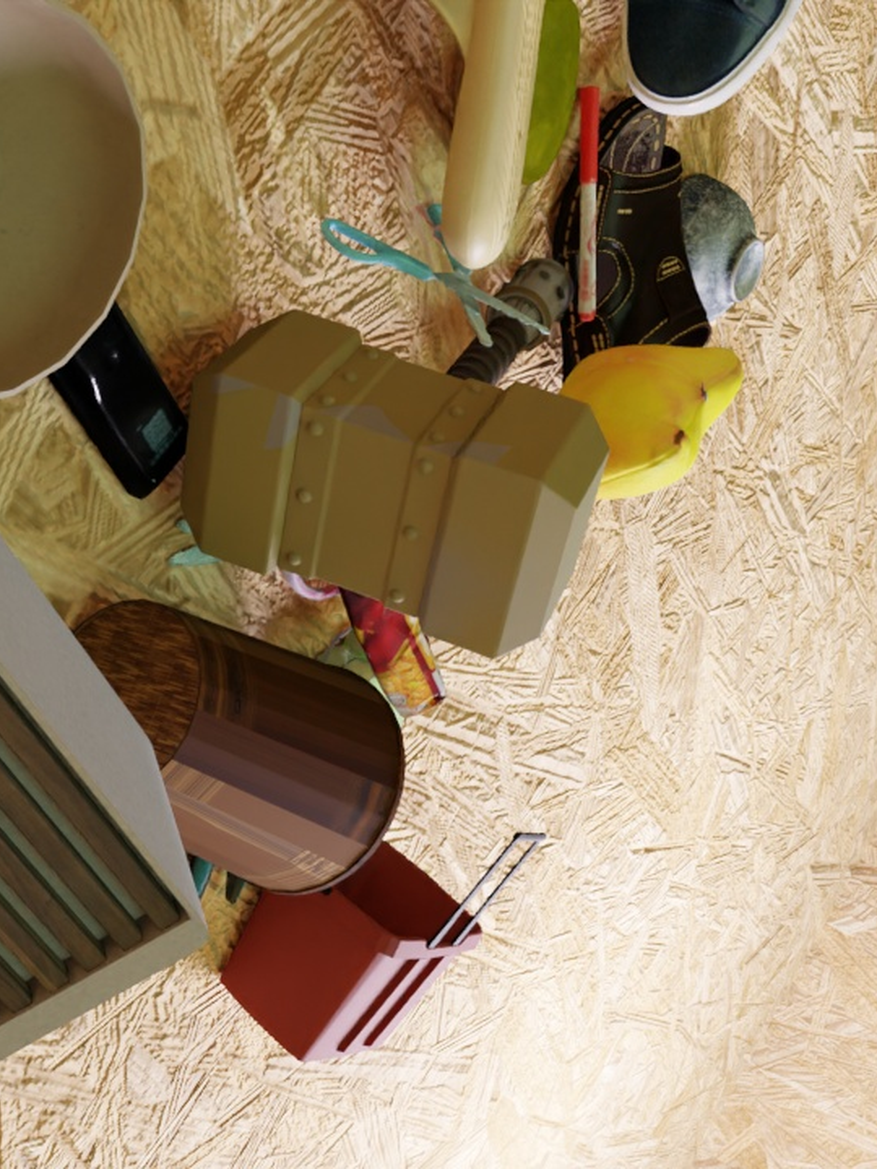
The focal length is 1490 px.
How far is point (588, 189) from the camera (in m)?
0.912
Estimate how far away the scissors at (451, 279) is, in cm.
78.4
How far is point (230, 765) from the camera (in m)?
0.709
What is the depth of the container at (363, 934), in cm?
99.3
